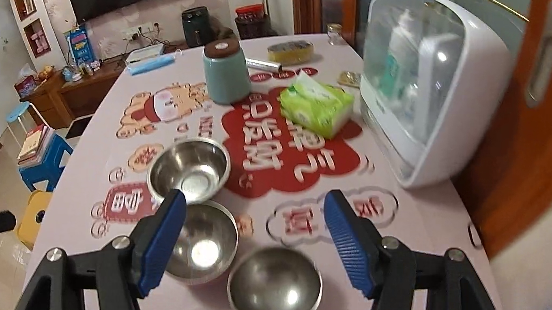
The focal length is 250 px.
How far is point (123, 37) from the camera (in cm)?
201.6
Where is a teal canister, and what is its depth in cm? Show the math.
Pixel: (224, 73)
Edge pixels: (219, 40), (233, 104)
Apparent size = √((233 - 219)² + (104 - 40)²) = 66 px
True size ≈ 16.4 cm
Distance = focal length × true size / apparent size = 250 × 16.4 / 66 = 62.1 cm
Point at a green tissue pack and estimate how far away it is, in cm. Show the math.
Pixel: (315, 101)
Edge pixels: (303, 128), (326, 84)
Apparent size = √((326 - 303)² + (128 - 84)²) = 50 px
True size ≈ 10.4 cm
Distance = focal length × true size / apparent size = 250 × 10.4 / 50 = 52.0 cm
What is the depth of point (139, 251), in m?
0.07
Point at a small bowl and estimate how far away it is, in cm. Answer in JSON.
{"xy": [275, 285], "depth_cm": 26.9}
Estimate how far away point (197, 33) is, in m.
1.82
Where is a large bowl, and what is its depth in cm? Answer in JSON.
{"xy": [189, 169], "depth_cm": 46.1}
